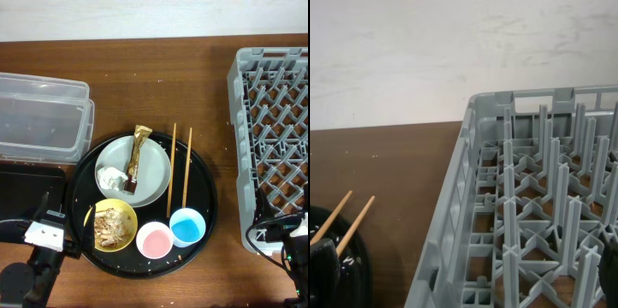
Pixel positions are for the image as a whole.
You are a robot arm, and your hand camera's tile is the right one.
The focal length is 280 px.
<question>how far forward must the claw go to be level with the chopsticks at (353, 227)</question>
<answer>19.6cm</answer>
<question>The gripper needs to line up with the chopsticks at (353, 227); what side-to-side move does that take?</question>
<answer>13.9cm left</answer>
